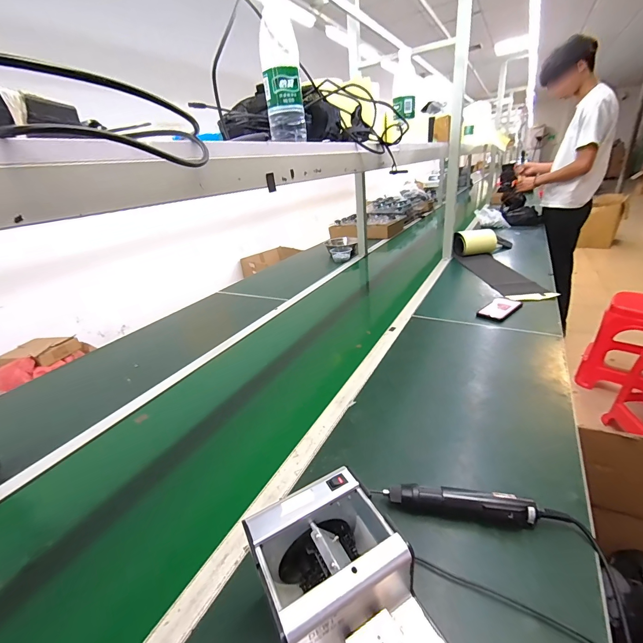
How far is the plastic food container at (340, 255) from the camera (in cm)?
174.5
